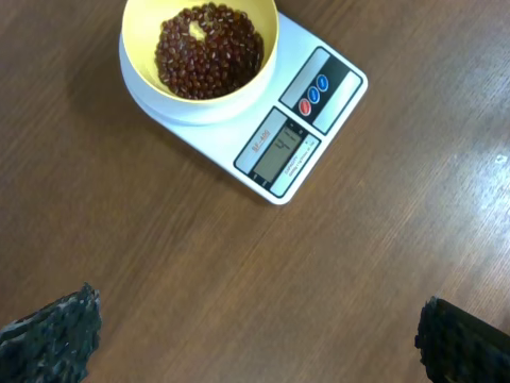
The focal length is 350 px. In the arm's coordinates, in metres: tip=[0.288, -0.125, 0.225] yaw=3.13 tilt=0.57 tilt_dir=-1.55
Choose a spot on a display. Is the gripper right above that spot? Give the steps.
Display: pixel (277, 154)
Spot straight below the gripper: (268, 256)
Gap right in the picture ≈ 0.008 m
Gap up in the picture ≈ 0.094 m
Picture right, in the arm's axes = (cos(yaw), sin(yaw)) = (cos(3.13), sin(3.13)) = (-1.000, 0.012)
Picture up, in the arm's axes = (-sin(yaw), cos(yaw)) = (-0.012, -1.000)
Move = gap right * picture right + gap up * picture up = 0.008 * (-1.000, 0.012) + 0.094 * (-0.012, -1.000) = (-0.009, -0.094) m
Target = tip + move = (0.288, -0.125) + (-0.009, -0.094) = (0.279, -0.219) m
Distance to move = sqrt((-0.009)^2 + (-0.094)^2) = 0.094 m
Lined up (within 0.02 m)? 0.094 >= 0.02, so no
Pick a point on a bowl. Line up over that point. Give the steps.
Bowl: pixel (142, 15)
Spot straight below the gripper: (268, 256)
Gap right in the picture ≈ -0.103 m
Gap up in the picture ≈ 0.196 m
Picture right, in the arm's axes = (cos(yaw), sin(yaw)) = (cos(3.13), sin(3.13)) = (-1.000, 0.012)
Picture up, in the arm's axes = (-sin(yaw), cos(yaw)) = (-0.012, -1.000)
Move = gap right * picture right + gap up * picture up = -0.103 * (-1.000, 0.012) + 0.196 * (-0.012, -1.000) = (0.101, -0.197) m
Target = tip + move = (0.288, -0.125) + (0.101, -0.197) = (0.389, -0.322) m
Distance to move = sqrt(0.101^2 + (-0.197)^2) = 0.221 m
Lined up before the move (within 0.02 m)? 0.221 >= 0.02, so no
